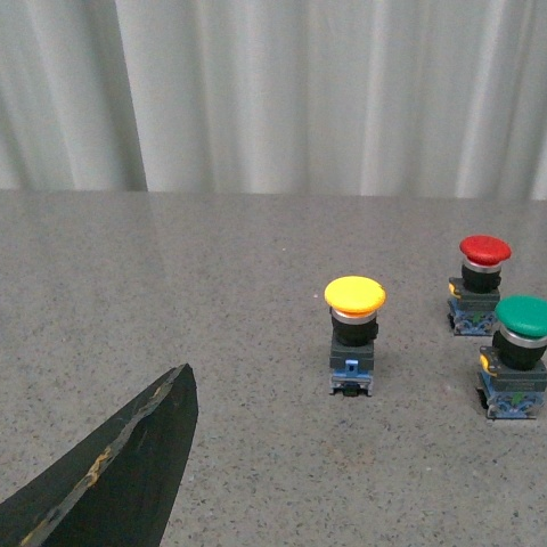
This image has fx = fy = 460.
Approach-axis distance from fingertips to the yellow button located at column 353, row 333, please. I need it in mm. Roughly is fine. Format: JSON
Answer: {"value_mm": 154}
